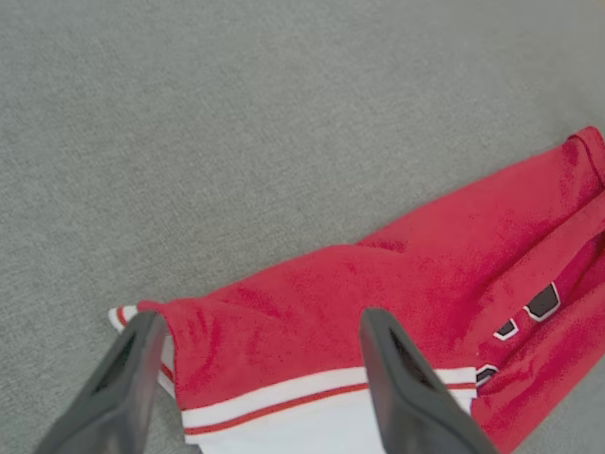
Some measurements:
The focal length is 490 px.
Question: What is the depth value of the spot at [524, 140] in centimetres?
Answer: approximately 44.1 cm

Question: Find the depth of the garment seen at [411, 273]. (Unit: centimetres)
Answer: approximately 28.3 cm

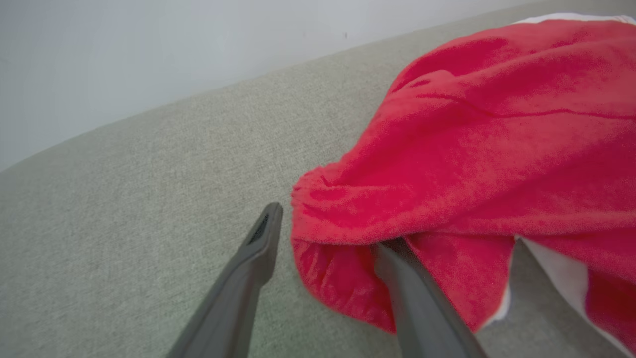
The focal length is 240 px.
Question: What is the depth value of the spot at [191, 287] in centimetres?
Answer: approximately 11.7 cm

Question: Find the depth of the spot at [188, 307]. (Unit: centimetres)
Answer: approximately 11.1 cm

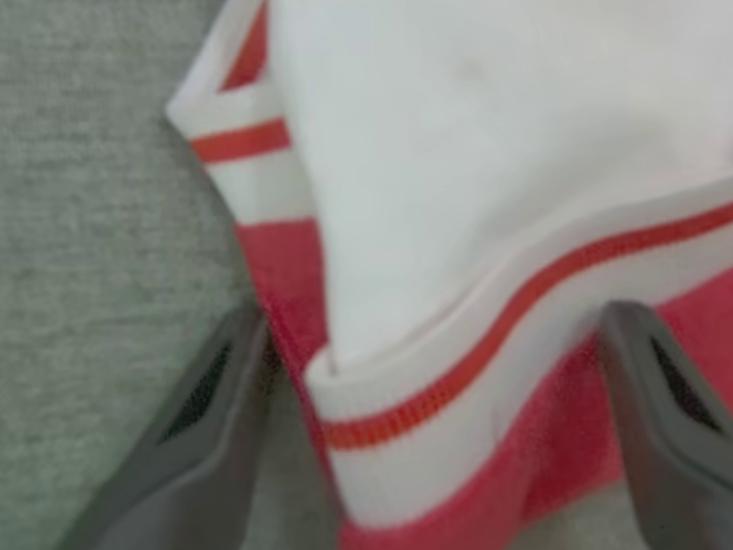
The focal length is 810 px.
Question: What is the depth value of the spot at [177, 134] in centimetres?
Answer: approximately 10.0 cm

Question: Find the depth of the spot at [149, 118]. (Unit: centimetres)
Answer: approximately 10.0 cm

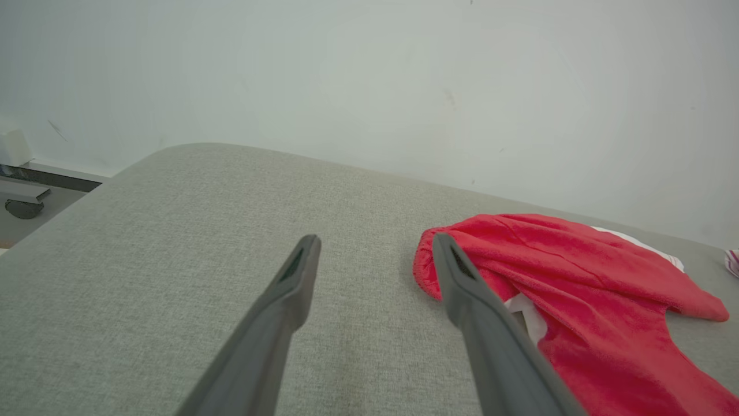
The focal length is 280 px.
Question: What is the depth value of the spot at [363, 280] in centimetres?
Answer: approximately 21.4 cm

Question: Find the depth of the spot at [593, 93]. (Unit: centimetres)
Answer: approximately 56.8 cm

